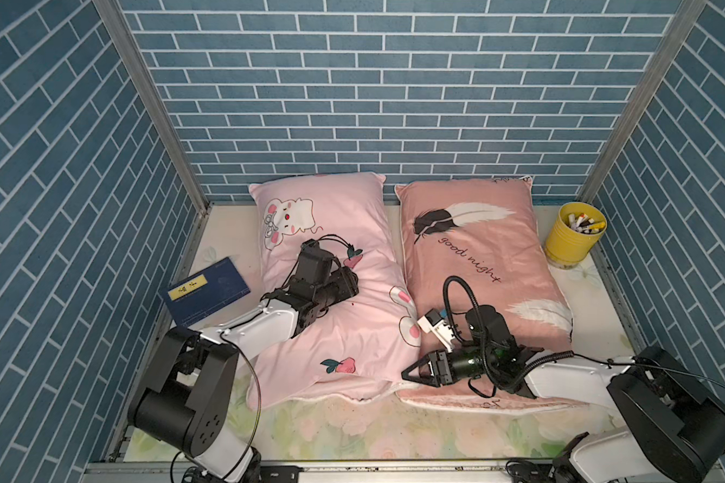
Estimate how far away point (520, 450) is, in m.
0.80
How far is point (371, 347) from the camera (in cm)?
83.0
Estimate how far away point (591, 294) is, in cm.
104.4
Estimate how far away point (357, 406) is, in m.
0.85
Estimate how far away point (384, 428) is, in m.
0.82
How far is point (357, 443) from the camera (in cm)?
80.6
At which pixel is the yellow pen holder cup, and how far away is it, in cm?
(575, 230), 99.4 cm
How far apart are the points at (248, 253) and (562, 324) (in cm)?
82.0
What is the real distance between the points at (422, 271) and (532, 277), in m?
0.27
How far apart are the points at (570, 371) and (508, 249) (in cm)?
50.1
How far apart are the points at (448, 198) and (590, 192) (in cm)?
44.1
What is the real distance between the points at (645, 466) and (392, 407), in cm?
46.7
